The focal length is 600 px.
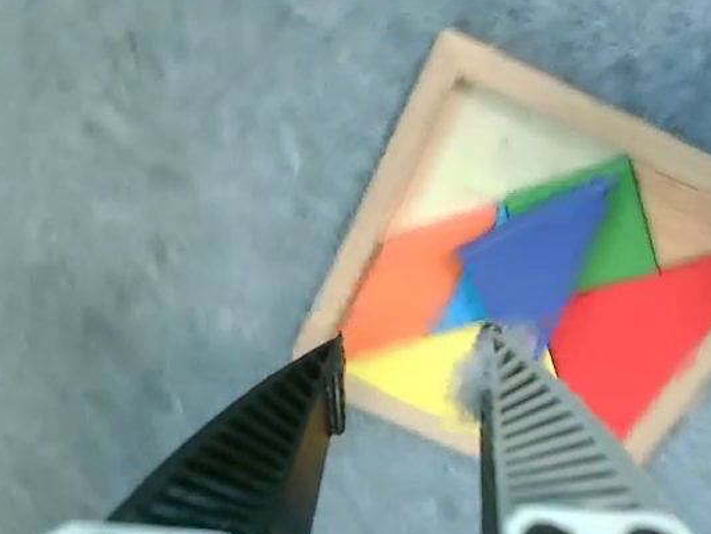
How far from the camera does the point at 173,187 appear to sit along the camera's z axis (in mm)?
198

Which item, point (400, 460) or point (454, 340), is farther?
point (400, 460)

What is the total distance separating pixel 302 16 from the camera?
6.84 inches

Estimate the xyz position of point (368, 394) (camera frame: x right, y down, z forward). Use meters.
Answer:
(0.004, 0.043, 0.201)

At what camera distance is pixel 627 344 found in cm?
18.1

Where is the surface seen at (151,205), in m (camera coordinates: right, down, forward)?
(-0.067, -0.020, 0.202)

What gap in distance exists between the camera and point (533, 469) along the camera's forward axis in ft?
0.283

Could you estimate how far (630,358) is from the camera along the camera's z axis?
18.2cm

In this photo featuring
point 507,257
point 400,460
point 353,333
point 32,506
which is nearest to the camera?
point 507,257

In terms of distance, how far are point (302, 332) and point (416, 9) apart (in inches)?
4.12

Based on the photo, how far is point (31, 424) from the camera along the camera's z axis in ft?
0.792

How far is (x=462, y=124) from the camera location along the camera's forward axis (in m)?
0.174

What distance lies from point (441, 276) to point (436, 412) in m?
0.048

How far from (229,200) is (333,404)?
9.9 cm

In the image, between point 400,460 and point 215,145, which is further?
point 400,460

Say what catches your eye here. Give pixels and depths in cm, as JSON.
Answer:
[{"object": "tray", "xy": [398, 164], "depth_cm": 17.5}, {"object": "blue triangle", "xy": [531, 263], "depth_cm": 17.0}]

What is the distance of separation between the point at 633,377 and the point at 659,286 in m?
0.031

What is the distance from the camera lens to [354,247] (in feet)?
0.610
